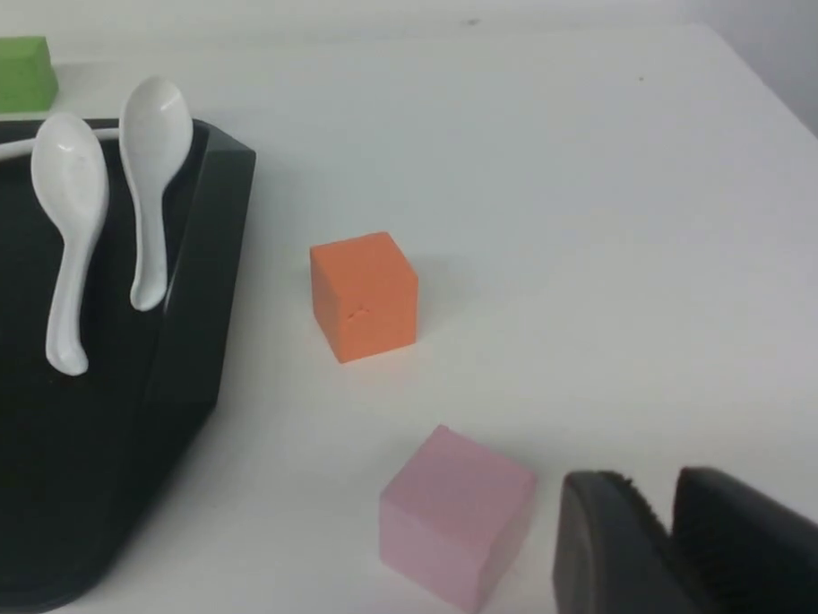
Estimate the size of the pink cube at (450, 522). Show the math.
Actual span ≈ 4.5 cm
Edges: (414, 580), (494, 452)
Apparent span = √((494 − 414)² + (580 − 452)²) = 151 px
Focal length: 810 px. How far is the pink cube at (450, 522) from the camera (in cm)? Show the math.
Depth = focal length × actual span / apparent span = 810 × 4.5 / 151 = 24.1 cm
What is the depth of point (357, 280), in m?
0.297
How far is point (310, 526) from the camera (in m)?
0.264
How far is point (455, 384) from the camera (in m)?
0.308
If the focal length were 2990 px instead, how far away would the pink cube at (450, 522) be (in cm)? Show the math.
Depth = focal length × actual span / apparent span = 2990 × 4.5 / 151 = 89.1 cm
